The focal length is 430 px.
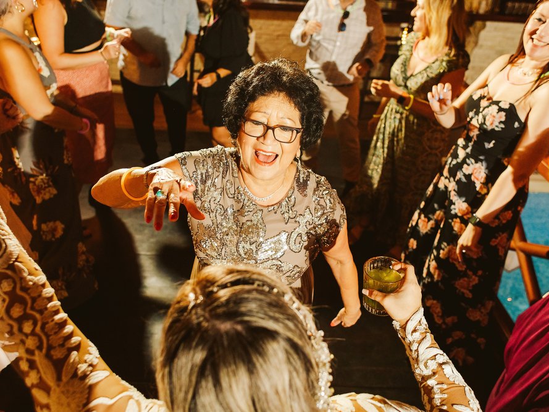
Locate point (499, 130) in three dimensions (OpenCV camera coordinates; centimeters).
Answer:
(105, -36, 203)

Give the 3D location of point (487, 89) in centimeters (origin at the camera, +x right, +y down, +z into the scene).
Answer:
(107, -59, 218)

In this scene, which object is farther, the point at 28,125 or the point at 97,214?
the point at 97,214

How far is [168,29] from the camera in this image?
3.31m

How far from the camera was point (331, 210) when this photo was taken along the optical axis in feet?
5.21

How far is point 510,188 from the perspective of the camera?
78.6 inches

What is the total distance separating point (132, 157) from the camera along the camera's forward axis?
13.6 feet

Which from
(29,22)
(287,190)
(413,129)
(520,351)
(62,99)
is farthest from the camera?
(29,22)

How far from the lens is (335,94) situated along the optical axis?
3436 millimetres

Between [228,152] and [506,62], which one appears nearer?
[228,152]

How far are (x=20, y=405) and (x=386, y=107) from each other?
2.83m

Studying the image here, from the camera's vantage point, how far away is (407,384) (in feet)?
7.62

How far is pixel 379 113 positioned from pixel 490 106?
4.52ft

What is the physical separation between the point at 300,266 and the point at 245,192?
36 centimetres

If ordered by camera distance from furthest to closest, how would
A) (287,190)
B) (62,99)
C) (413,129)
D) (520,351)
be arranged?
(413,129) → (62,99) → (520,351) → (287,190)

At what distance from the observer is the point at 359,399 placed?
922 millimetres

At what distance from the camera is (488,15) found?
17.5ft

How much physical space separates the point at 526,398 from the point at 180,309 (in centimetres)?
165

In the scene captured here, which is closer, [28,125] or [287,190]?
[287,190]

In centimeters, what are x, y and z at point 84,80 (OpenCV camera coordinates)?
(-142, -94, 321)

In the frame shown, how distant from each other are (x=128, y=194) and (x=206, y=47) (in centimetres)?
207

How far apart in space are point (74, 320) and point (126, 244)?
73cm

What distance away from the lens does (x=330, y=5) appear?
3269 mm
